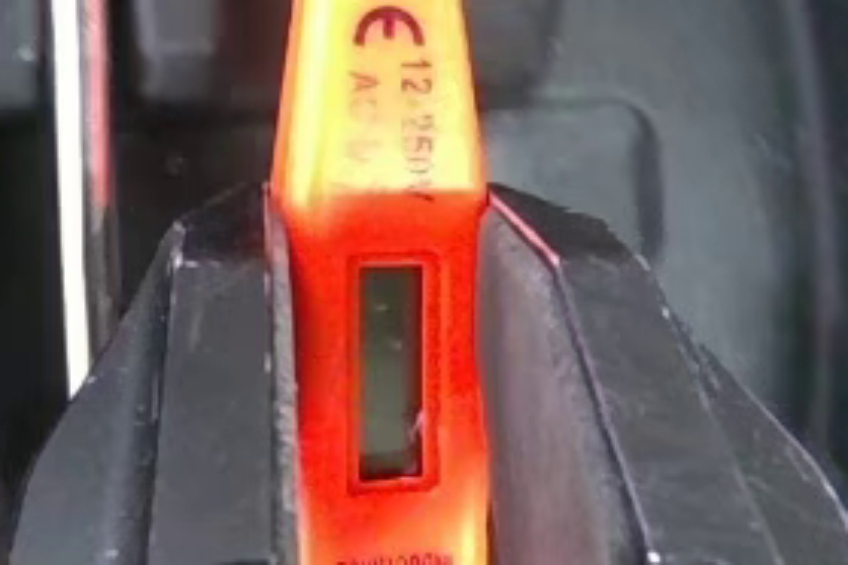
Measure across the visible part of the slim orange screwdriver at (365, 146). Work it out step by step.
Physical size ≈ 1.6 cm
Edge pixels: (274, 148), (480, 145)
Size in pixels = √((480 − 274)² + (148 − 145)²) = 206 px
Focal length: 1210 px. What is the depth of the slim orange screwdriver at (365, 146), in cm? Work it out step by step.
Distance from the camera = focal length × physical size / size in pixels = 1210 × 1.6 / 206 = 9.4 cm
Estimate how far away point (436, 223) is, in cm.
9.1
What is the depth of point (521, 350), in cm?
8.3
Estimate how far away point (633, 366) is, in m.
0.07
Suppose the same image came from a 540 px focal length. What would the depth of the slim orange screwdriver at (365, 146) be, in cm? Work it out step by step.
Distance from the camera = focal length × physical size / size in pixels = 540 × 1.6 / 206 = 4.2 cm
